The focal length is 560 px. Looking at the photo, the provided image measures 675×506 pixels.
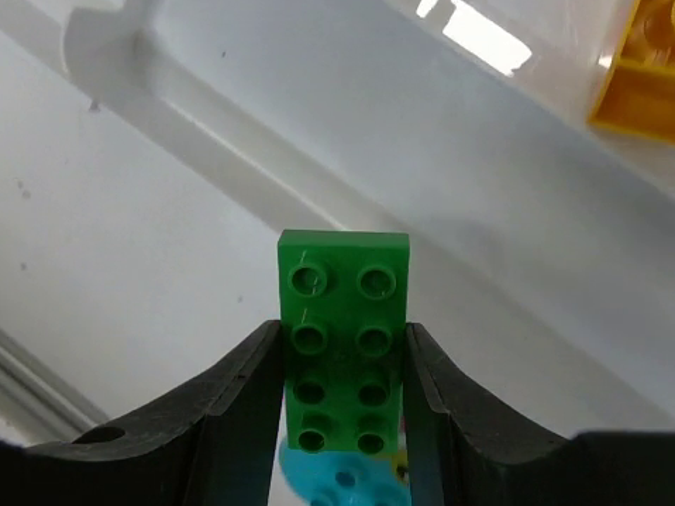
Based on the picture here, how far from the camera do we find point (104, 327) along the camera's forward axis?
280 millimetres

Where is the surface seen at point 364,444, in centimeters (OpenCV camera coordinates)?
(0.7, 5.1, 14.7)

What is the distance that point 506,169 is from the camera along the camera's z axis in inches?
7.55

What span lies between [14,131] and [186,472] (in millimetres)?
250

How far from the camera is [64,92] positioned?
0.819 feet

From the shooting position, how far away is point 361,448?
5.72 inches

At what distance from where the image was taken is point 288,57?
0.680 ft

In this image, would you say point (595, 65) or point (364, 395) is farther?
point (595, 65)

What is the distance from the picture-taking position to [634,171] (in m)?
0.178

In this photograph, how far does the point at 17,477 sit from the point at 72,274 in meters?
0.258

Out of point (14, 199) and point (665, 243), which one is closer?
point (665, 243)

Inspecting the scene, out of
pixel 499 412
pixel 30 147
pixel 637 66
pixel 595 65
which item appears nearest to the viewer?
pixel 499 412

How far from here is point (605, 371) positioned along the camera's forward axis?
19.8cm

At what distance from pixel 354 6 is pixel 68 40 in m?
0.102

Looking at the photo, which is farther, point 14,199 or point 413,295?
point 14,199

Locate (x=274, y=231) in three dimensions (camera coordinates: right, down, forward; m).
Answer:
(-0.026, -0.009, 0.233)

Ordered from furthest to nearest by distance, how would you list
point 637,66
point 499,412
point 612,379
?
point 612,379, point 637,66, point 499,412

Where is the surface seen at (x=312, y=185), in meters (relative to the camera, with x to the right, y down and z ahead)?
(-0.010, -0.026, 0.218)

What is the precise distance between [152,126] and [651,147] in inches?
7.39

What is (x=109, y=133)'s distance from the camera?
247 mm

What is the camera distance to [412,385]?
112 mm

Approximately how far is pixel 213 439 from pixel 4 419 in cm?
29.6

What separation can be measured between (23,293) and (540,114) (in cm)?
26.5
